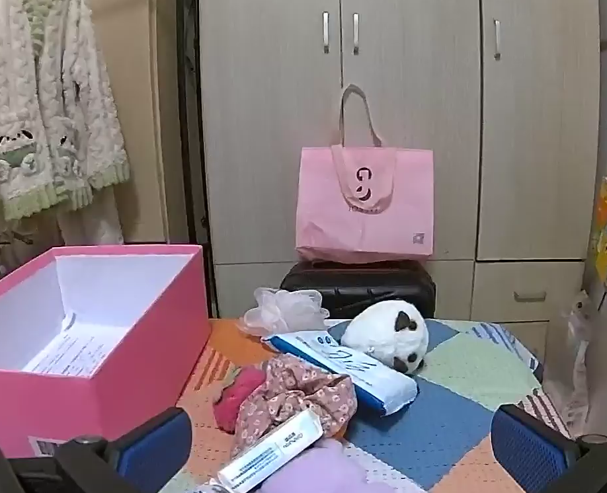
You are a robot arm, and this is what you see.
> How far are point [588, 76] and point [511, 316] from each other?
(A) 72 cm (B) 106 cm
A
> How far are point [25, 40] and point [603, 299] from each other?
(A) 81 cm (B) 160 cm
B
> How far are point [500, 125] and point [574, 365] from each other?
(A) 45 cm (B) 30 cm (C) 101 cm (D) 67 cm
D
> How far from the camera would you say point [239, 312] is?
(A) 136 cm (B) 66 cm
A
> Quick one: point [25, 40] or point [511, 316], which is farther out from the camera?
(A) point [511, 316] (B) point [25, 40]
A
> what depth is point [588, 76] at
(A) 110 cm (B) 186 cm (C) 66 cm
A
